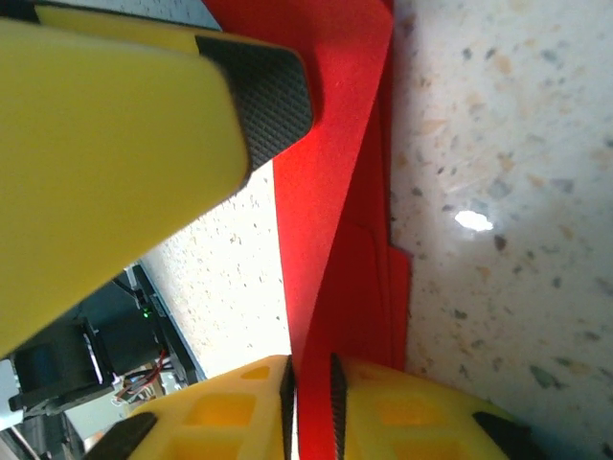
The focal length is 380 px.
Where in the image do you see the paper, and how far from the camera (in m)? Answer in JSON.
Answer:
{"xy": [336, 191], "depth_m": 0.074}

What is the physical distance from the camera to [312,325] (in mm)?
86

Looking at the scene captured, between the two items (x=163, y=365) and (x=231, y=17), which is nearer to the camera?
(x=231, y=17)

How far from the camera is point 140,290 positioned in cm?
47.1

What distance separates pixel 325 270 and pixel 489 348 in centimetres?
3.5

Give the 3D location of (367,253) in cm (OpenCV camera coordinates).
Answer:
(1.2, 0.4, 7.3)

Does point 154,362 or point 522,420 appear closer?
point 522,420

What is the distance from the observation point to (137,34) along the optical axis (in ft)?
0.237

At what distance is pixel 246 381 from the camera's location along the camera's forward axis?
0.243 feet

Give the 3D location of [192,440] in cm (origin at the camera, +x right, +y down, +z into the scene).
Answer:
(-1.8, 3.2, 5.7)

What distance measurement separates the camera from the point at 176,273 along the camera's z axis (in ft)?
0.931

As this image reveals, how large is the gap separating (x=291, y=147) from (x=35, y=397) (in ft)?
1.269

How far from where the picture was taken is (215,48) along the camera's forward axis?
2.80 inches

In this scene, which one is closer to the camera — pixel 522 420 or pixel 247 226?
pixel 522 420

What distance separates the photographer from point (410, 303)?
0.243 ft

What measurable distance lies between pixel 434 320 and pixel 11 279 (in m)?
0.064

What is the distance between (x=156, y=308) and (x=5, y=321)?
426mm

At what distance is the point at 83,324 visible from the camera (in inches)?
15.66
